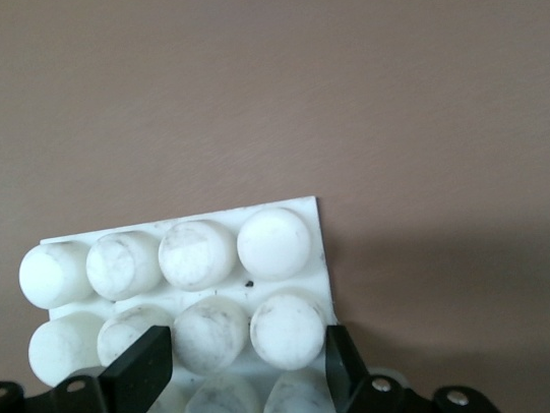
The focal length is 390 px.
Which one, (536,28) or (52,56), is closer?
(536,28)

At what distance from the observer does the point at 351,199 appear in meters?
0.160

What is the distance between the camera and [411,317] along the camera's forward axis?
15.4 cm

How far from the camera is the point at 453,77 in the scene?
15.3 cm

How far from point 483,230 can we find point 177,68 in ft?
0.477

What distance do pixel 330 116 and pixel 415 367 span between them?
10.5 centimetres

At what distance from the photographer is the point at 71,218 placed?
0.611 ft

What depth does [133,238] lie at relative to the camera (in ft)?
0.538

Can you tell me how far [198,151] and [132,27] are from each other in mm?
68

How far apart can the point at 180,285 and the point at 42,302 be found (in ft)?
0.206

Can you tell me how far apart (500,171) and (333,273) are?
7.5cm

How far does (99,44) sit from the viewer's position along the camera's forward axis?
0.185m

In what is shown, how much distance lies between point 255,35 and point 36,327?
0.566 ft

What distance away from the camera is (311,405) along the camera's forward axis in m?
0.145

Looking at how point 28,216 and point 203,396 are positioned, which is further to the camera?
point 28,216

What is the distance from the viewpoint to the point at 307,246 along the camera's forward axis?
150 millimetres

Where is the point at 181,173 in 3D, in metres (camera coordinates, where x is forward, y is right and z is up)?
(0.175, -0.042, 0.015)

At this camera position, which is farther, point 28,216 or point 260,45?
point 28,216

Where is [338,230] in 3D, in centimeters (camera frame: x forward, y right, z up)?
(16.1, 2.6, -1.0)

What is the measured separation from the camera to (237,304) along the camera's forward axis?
166 millimetres

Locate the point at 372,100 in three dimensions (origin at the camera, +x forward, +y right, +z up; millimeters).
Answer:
(159, 40, 43)
